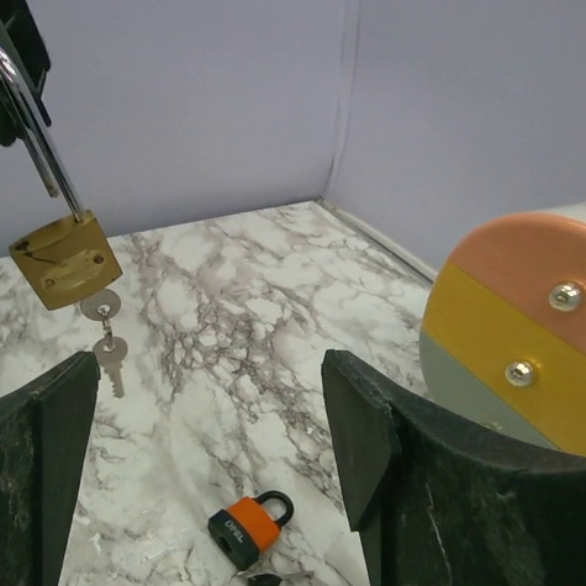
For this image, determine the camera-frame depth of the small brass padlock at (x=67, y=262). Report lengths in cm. 16.6 centimeters, roughly.
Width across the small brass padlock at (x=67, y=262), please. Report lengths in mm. My estimate is 30 millimeters.
